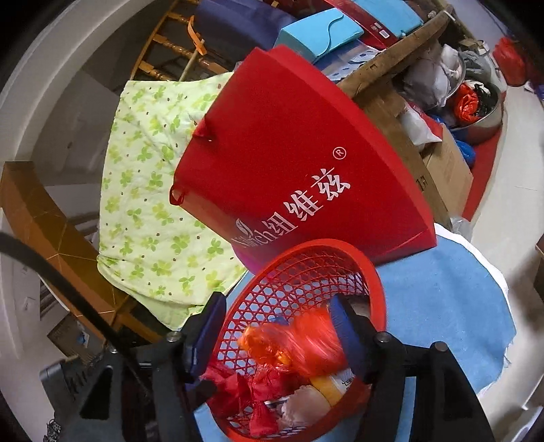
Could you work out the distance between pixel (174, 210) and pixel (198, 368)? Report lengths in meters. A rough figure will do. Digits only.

1.17

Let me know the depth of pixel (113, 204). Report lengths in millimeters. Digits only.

1037

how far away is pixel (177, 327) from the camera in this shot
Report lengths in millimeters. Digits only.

1214

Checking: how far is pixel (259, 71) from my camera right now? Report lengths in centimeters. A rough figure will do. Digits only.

15

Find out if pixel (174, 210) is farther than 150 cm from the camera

No.

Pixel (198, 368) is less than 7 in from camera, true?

Yes.

